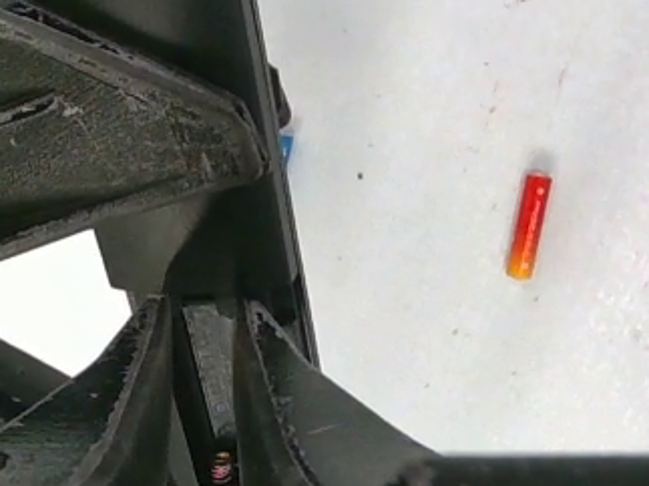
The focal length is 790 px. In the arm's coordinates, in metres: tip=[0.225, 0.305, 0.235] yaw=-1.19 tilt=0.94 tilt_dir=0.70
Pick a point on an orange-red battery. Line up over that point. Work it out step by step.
Orange-red battery: pixel (523, 260)
Where the gripper would land: (214, 314)
Gap right in the picture ≈ 0.050 m
Gap up in the picture ≈ 0.001 m
Picture right, in the arm's axes = (cos(yaw), sin(yaw)) = (cos(-1.19), sin(-1.19)) = (0.372, -0.928)
Picture up, in the arm's axes = (-sin(yaw), cos(yaw)) = (0.928, 0.372)
Move = gap right · picture right + gap up · picture up = 0.050 · (0.372, -0.928) + 0.001 · (0.928, 0.372) = (0.020, -0.046) m
Target = tip + move = (0.225, 0.305) + (0.020, -0.046) = (0.245, 0.259) m
Length of the move = √(0.020² + (-0.046)²) = 0.050 m
Lined up to begin with (within 0.02 m)? 0.050 ≥ 0.02, so no
